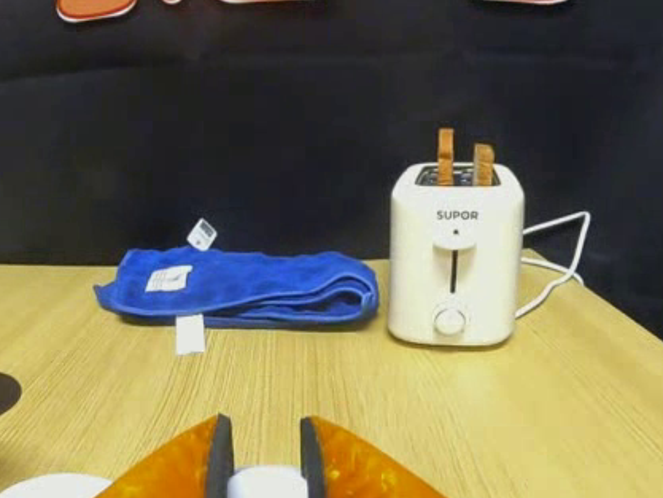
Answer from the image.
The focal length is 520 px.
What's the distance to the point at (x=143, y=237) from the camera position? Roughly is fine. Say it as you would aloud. Six hundred seventy-four millimetres.
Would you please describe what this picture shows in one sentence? A robot's gripper with orange fingers faces a light wooden table holding a folded blue cloth and a white SUPOR toaster with bread in it, in front of a black backdrop.
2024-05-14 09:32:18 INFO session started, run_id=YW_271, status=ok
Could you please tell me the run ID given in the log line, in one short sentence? The run ID is YW_271.
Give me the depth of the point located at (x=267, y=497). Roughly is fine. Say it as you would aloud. One hundred fifteen millimetres.
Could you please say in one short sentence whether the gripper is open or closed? The gripper is open, with a gap between its two fingers.
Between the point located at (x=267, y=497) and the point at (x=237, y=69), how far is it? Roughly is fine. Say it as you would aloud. Five hundred sixty-two millimetres.
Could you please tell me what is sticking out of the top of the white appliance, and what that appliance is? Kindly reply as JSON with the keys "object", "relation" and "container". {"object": "two slices of bread", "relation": "in", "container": "white toaster"}
